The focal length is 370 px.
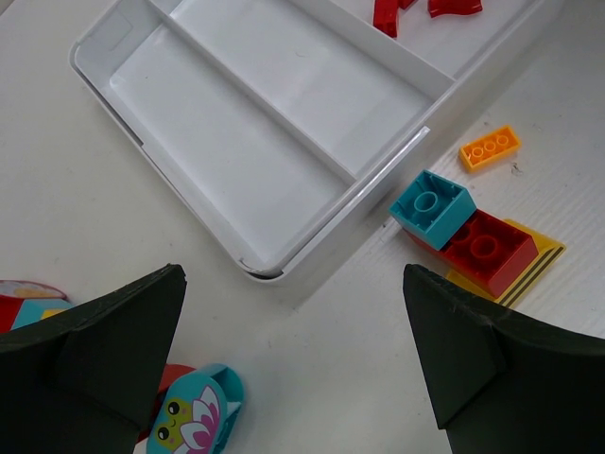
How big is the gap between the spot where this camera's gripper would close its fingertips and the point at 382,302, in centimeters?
10.3

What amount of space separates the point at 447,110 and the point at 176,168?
7.75 inches

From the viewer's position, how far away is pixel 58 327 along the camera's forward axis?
8.5cm

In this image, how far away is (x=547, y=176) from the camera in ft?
0.72

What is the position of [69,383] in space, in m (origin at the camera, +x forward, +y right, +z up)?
(0.080, -0.052, -0.033)

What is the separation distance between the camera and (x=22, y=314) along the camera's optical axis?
0.838 feet

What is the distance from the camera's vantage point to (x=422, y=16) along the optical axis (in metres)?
0.26

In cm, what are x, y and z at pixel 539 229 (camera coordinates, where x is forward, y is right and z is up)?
(21.6, 13.8, 0.2)

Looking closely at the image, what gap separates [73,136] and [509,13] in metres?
0.37

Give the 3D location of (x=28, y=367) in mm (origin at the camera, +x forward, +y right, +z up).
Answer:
(69, -52, -25)

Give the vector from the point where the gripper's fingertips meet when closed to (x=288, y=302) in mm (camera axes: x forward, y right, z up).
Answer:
(100, -5, -31)

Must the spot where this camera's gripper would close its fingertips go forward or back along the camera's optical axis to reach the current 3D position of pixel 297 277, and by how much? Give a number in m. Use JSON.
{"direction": "forward", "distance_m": 0.080}

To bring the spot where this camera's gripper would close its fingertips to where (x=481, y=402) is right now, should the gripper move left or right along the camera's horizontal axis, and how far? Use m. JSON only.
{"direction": "right", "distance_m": 0.047}

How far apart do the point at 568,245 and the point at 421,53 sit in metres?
0.16

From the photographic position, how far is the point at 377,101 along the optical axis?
255 millimetres

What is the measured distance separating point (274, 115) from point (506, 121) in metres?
0.16

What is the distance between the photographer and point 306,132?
10.44 inches

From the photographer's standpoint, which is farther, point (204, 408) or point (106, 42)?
point (106, 42)

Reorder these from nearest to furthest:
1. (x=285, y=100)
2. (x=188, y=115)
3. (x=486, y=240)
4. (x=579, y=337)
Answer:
(x=579, y=337) < (x=486, y=240) < (x=285, y=100) < (x=188, y=115)

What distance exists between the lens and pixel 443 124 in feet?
0.74

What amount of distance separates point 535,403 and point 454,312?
0.118 ft

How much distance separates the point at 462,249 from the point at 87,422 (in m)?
0.18

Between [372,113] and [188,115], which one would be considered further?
[188,115]

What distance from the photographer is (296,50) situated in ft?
0.93

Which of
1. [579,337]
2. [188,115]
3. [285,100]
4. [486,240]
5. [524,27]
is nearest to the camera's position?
[579,337]

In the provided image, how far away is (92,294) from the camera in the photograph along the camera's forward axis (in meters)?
0.29

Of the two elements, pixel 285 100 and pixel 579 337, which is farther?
pixel 285 100
